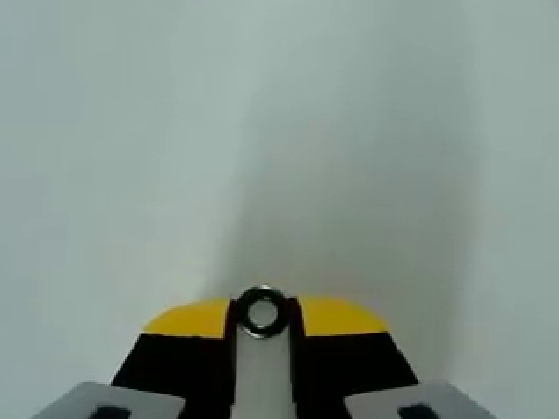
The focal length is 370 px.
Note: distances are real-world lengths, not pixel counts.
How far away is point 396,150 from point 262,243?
0.203 ft

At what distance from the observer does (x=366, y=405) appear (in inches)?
2.54

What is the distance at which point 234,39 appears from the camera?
0.476 ft

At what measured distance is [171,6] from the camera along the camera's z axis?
0.485ft

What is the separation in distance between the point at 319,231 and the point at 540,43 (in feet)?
0.479

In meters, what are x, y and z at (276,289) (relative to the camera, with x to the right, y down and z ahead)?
(-0.001, 0.029, 0.134)

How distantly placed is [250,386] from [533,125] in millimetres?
160

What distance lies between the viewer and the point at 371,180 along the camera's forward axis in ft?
0.450

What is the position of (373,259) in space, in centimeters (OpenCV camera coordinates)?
(3.5, 1.9, 13.5)

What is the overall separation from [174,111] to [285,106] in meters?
0.045

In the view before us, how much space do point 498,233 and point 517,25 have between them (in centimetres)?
10.3

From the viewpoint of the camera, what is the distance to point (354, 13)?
0.473 ft

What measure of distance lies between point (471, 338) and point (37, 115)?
21.5cm

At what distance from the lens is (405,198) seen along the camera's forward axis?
0.446 ft

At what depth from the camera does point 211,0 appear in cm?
14.7

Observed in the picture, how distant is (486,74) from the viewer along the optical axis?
13.9cm

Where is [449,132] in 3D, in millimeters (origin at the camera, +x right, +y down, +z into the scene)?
(69, -28, 137)

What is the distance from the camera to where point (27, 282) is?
0.454ft
